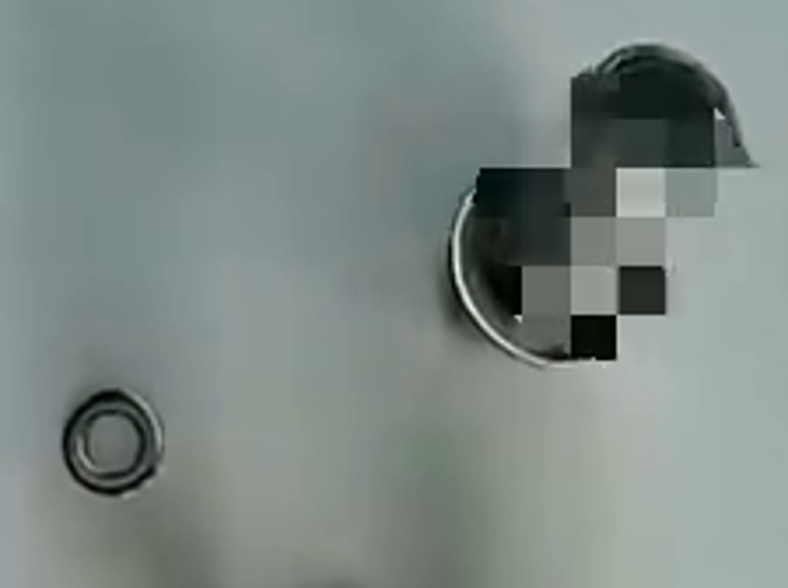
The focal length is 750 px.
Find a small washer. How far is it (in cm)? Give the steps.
Pixel: (117, 442)
Edge pixels: (78, 407), (148, 477)
Size in pixels = √((148 − 78)² + (477 − 407)²) = 99 px
Real size ≈ 1.9 cm
Depth = focal length × real size ÷ size in pixels = 750 × 1.9 ÷ 99 = 14.4 cm
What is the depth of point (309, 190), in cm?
14.1
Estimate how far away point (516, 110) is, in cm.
14.2
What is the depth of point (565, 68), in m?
0.144
